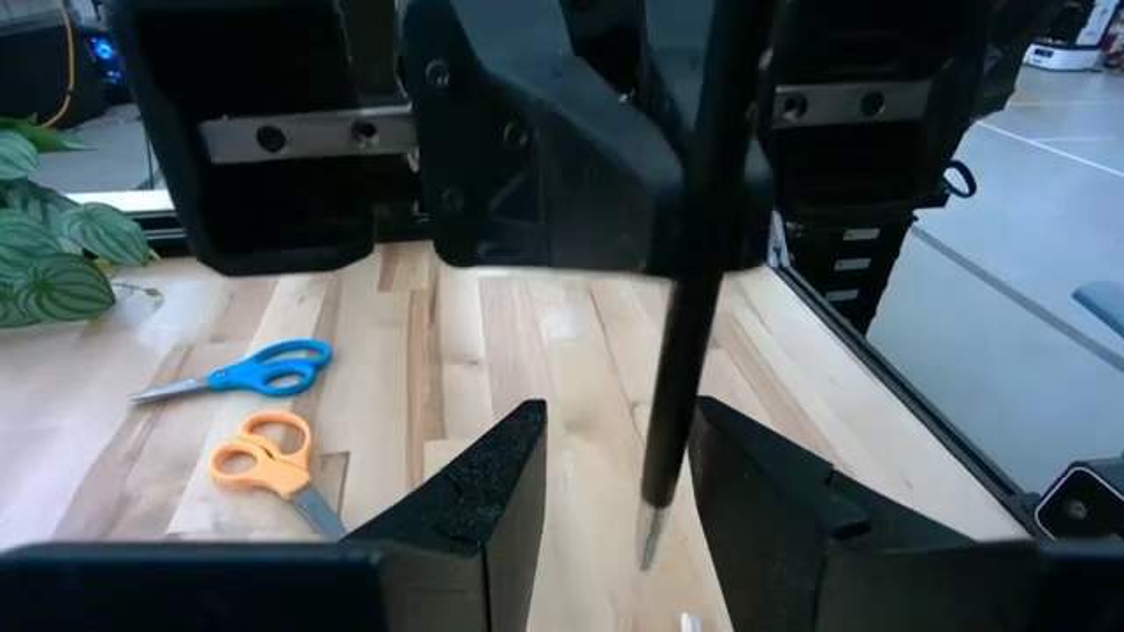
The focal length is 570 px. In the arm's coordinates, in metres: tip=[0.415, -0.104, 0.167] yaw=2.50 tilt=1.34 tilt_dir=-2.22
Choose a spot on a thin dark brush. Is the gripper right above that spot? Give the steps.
Thin dark brush: pixel (691, 288)
Spot straight below the gripper: (619, 420)
Offset right in the picture: about 0.004 m
Offset up in the picture: about -0.021 m (as if seen from straight overhead; perspective puts the point's pixel above the landing spot)
Picture right, in the arm's axes = (cos(yaw), sin(yaw)) = (cos(2.50), sin(2.50)) = (-0.801, 0.598)
Picture up, in the arm's axes = (-sin(yaw), cos(yaw)) = (-0.598, -0.801)
Move = offset right * picture right + offset up * picture up = 0.004 * (-0.801, 0.598) + (-0.021) * (-0.598, -0.801) = (0.009, 0.019) m
New position = tip + move = (0.415, -0.104) + (0.009, 0.019) = (0.424, -0.085) m
Length of the move = sqrt(0.009^2 + 0.019^2) = 0.021 m
Lined up (within 0.02 m)? 0.021 >= 0.02, so no
